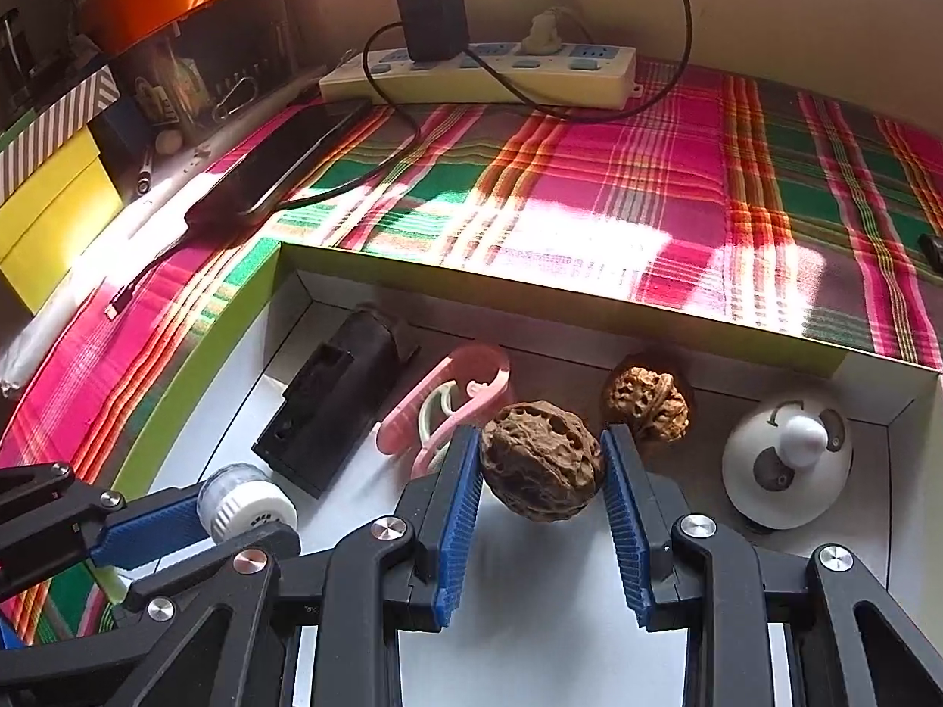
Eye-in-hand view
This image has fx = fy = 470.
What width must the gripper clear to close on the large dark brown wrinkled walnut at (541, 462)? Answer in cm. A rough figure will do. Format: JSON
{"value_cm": 3}

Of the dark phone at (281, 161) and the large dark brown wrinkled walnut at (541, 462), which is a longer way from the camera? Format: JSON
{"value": "dark phone"}

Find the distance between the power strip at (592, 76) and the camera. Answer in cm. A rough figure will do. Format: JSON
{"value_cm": 27}

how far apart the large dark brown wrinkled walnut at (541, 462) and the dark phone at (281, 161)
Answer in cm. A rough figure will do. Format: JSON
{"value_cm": 27}

